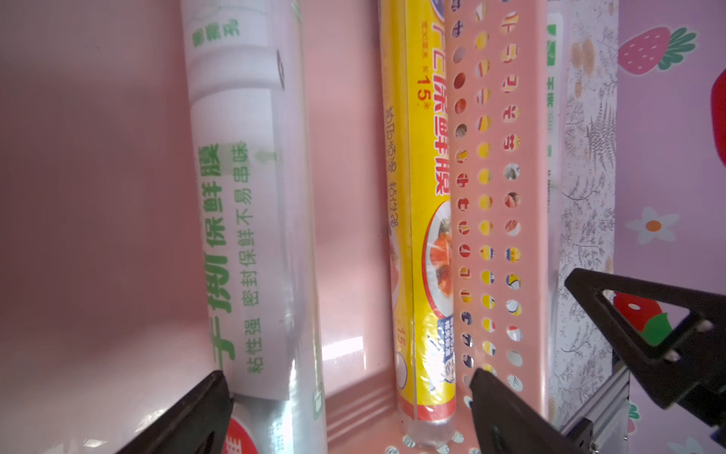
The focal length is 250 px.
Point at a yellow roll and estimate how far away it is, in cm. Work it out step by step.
Position in the image: (419, 196)
Opposite edges: (389, 223), (450, 221)
Apparent size = √((450 − 389)² + (223 − 221)²) = 61 px
Real size ≈ 3.8 cm
Depth = focal length × real size / apparent size = 250 × 3.8 / 61 = 15.6 cm
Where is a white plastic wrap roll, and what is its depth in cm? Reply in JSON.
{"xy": [243, 196], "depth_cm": 8.7}
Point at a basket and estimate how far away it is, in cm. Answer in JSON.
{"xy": [498, 220], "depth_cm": 15.2}
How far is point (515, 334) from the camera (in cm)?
15.2
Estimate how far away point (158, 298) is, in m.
0.119
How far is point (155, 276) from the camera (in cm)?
11.8
